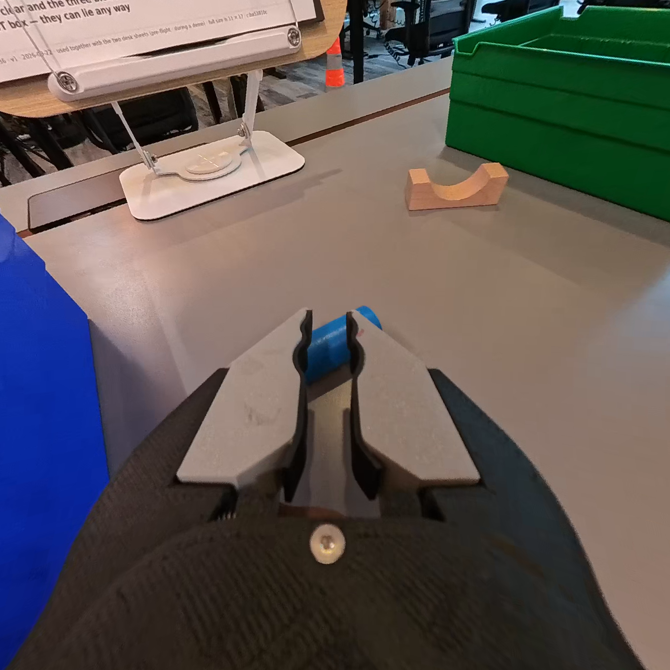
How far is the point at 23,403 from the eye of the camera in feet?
0.403

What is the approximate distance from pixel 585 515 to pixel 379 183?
345mm

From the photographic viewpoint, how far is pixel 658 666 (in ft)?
0.368

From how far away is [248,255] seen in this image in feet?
0.935

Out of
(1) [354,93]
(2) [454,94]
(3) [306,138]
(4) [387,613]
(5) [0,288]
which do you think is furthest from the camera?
(1) [354,93]

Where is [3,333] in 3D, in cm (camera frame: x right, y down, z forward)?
(-15.0, -0.1, 13.0)

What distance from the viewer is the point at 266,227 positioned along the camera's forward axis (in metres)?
0.311

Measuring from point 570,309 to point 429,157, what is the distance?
0.271m

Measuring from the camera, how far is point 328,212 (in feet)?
1.053

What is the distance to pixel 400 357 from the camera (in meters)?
0.100

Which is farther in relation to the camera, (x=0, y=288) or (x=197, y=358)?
(x=197, y=358)

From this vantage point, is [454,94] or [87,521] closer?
[87,521]

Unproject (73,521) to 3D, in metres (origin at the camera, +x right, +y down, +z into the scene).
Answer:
(-0.111, 0.080, 0.122)

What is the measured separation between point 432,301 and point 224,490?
0.208m

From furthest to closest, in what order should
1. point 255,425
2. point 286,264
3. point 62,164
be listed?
point 62,164, point 286,264, point 255,425

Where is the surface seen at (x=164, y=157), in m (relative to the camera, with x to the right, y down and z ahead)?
(-0.249, -0.259, 0.429)

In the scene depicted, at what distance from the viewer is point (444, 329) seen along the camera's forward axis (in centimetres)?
21.6

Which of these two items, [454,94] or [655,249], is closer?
[655,249]

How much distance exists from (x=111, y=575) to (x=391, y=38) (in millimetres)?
3506

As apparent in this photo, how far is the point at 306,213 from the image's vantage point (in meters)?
0.324

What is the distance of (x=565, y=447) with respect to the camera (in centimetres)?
16.2

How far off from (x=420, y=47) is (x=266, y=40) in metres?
2.955

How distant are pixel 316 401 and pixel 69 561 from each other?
0.467ft
